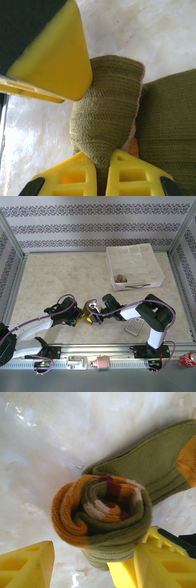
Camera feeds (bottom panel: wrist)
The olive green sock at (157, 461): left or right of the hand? Right
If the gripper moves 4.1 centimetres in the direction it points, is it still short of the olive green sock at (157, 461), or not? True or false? True
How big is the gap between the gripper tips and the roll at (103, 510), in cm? Approximately 2.7 centimetres
